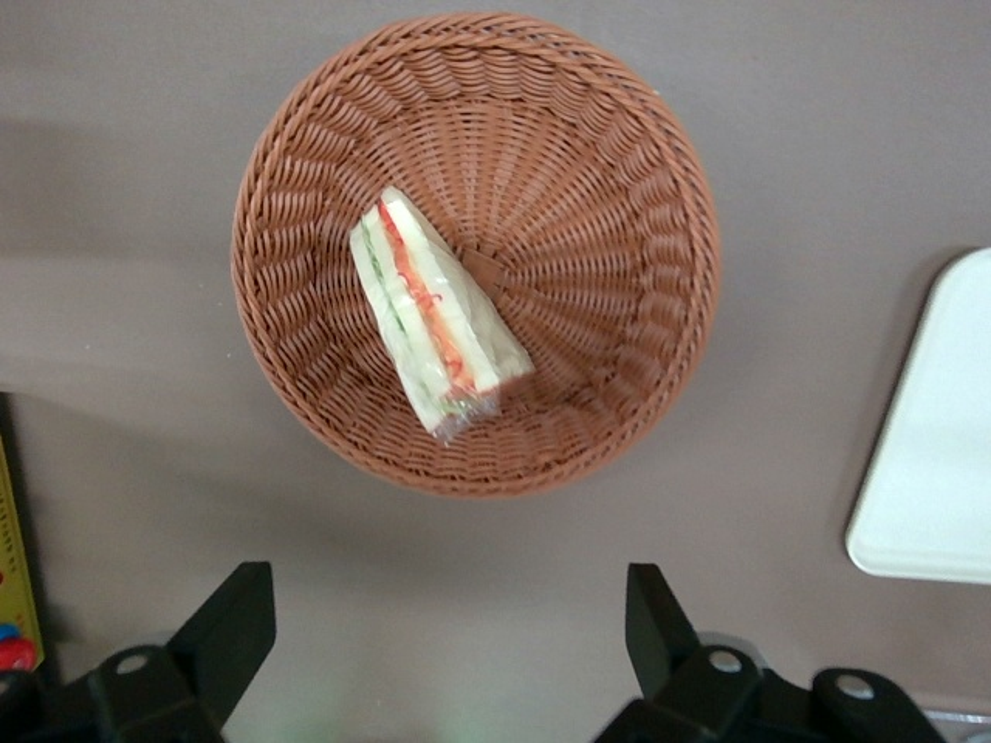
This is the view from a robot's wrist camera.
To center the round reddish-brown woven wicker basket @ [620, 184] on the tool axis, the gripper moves 90 millimetres right and 138 millimetres up.
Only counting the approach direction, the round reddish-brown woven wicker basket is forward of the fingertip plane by 243 millimetres.
